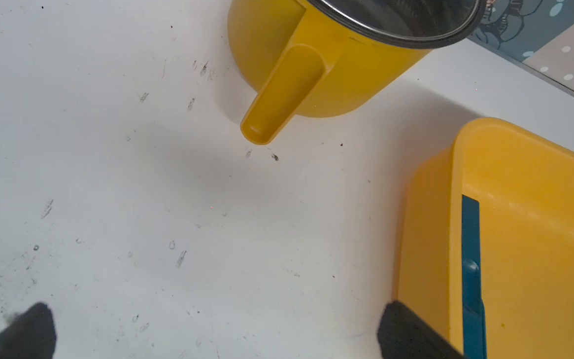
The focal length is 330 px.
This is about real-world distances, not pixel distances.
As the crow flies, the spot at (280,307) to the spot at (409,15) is 20 cm.
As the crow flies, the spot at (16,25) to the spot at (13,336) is 27 cm.
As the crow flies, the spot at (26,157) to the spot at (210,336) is 17 cm.
